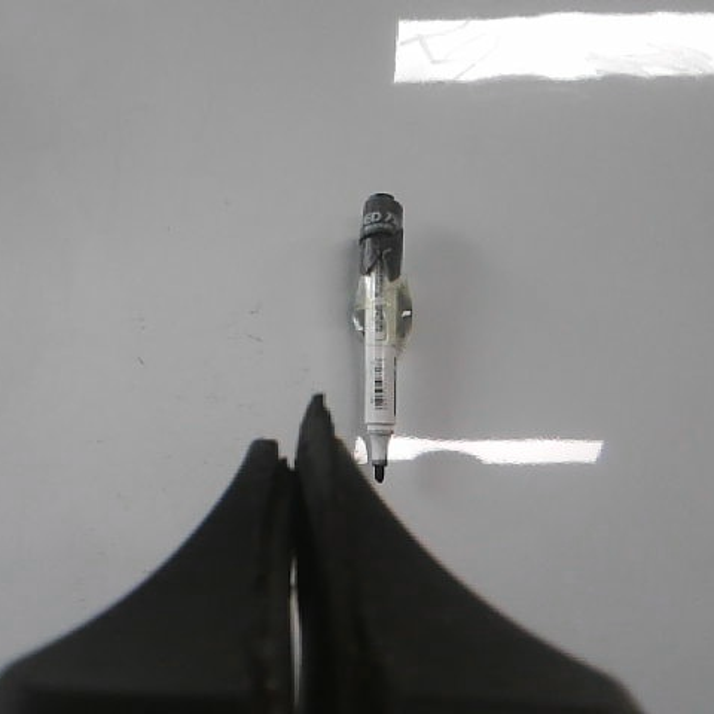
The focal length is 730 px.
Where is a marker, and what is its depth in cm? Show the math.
Pixel: (383, 298)
Endpoints: (382, 194), (382, 479)
Size in pixels = 479 − 194 = 285 px
Physical size ≈ 13.6 cm
Depth = focal length × physical size / size in pixels = 730 × 13.6 / 285 = 34.8 cm
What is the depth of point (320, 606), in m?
0.087
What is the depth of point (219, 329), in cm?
36.8
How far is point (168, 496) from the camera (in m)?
0.349
